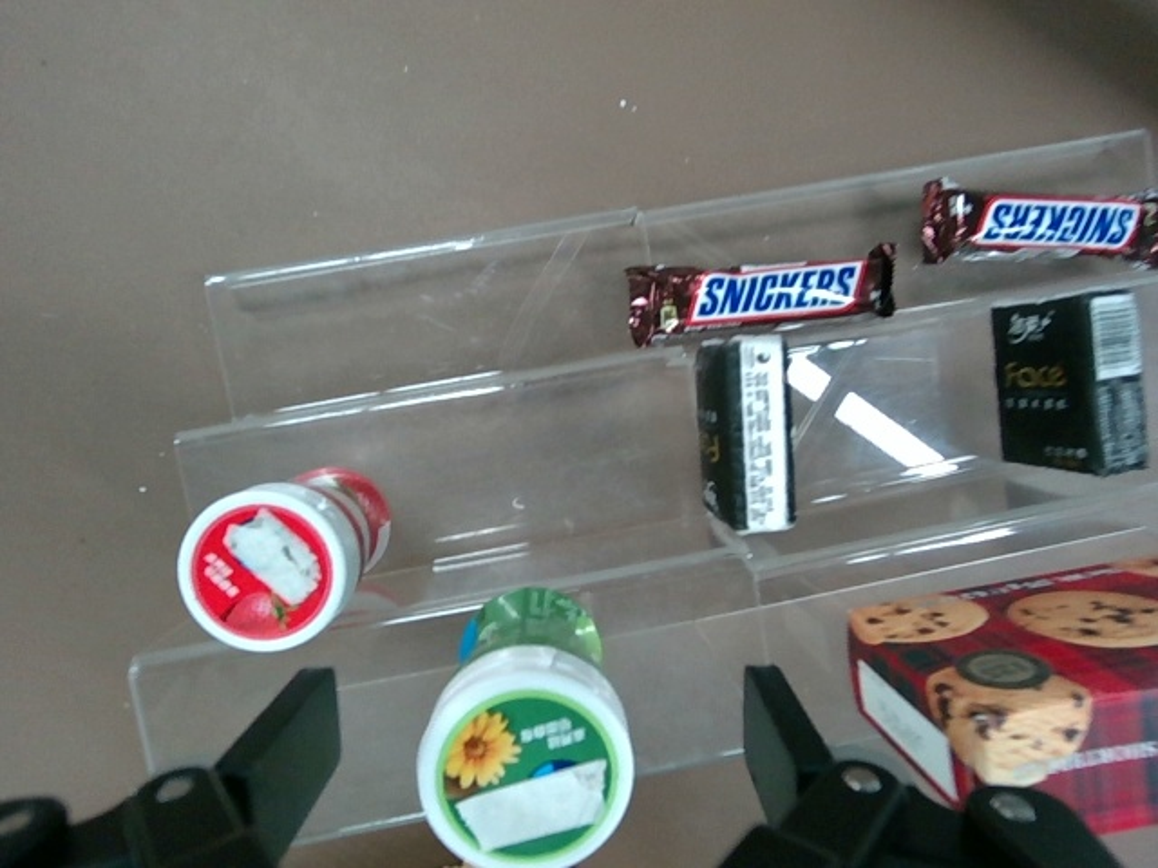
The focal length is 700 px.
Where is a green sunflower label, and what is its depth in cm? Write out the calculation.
Location: (527, 762)
Edge pixels: (442, 778), (614, 778)
Span in pixels = 614 - 442 = 172 px
Physical span ≈ 4.3 cm
Distance = focal length · physical span / span in pixels = 700 · 4.3 / 172 = 17.5 cm
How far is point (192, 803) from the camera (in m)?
0.093
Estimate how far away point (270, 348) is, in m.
0.389
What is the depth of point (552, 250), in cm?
39.7
